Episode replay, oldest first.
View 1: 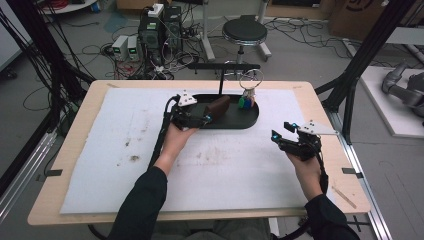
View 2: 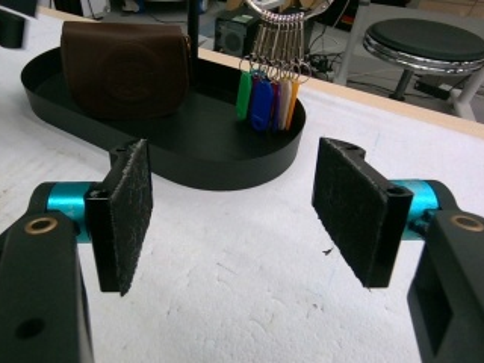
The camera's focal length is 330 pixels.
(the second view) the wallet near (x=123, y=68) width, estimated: 108 mm
